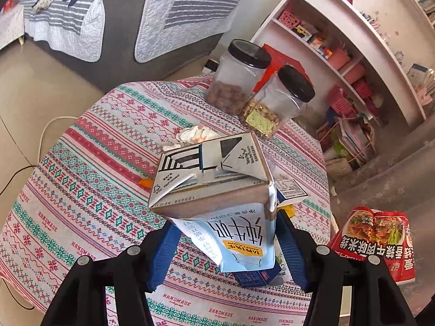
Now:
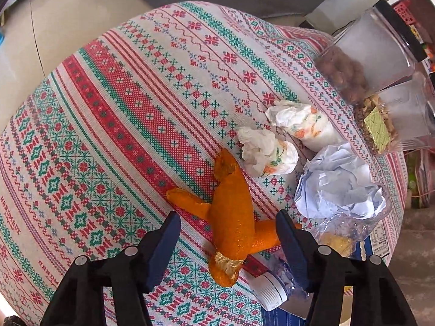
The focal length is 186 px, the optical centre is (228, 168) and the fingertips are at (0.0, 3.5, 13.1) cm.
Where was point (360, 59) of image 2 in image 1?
[237, 83]
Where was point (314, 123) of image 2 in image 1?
[201, 133]
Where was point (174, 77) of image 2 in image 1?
[128, 132]
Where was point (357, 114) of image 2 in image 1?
[241, 119]
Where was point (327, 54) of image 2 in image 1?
[210, 91]
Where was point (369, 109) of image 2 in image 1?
[248, 112]
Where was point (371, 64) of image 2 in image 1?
[243, 82]
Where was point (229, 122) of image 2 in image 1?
[159, 147]
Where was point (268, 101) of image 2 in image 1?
[176, 132]
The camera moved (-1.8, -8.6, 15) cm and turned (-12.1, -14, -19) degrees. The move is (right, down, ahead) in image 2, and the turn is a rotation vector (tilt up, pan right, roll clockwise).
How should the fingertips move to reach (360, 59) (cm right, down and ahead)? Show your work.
In image 1: (237, 83)
Lens distortion: too large to triangulate
Depth ≈ 15.7 cm
Right of the camera ≈ 16.4 cm
Down from the camera ≈ -13.6 cm
From the fingertips = (right, down, depth) − fingertips = (16.4, -13.6, 15.7) − (0.0, 3.5, 13.1) = (16.4, -17.1, 2.6) cm
Between the fingers? no
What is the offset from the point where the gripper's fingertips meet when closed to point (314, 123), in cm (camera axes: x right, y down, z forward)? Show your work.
In image 1: (201, 133)
Lens distortion: too large to triangulate
Depth ≈ 15.2 cm
Right of the camera ≈ 7.8 cm
Down from the camera ≈ -4.1 cm
From the fingertips = (right, down, depth) − fingertips = (7.8, -4.1, 15.2) − (0.0, 3.5, 13.1) = (7.8, -7.6, 2.1) cm
Between the fingers? no
